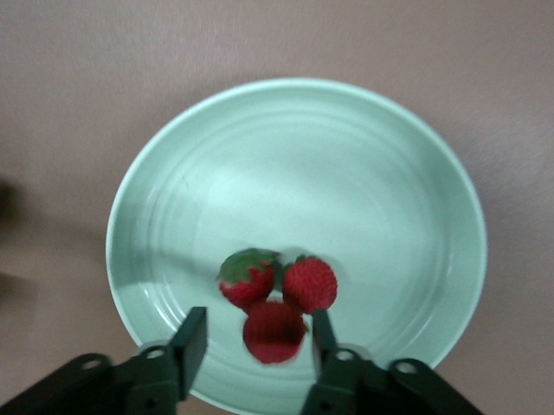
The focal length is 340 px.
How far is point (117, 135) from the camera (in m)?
0.182
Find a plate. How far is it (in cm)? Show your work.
Position in the image: (293, 166)
Edge pixels: (115, 301), (469, 180)
Size in pixels = √((469 - 115)² + (301 - 180)²) = 374 px
True size ≈ 19.2 cm
Distance from the camera = focal length × true size / size in pixels = 340 × 19.2 / 374 = 17.5 cm
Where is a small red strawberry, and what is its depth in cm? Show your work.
Position in the image: (273, 330)
Edge pixels: (262, 362), (284, 302)
Size in pixels = √((284 - 262)² + (362 - 302)²) = 64 px
True size ≈ 3.1 cm
Distance from the camera = focal length × true size / size in pixels = 340 × 3.1 / 64 = 16.5 cm
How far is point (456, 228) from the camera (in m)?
0.176
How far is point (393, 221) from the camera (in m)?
0.188
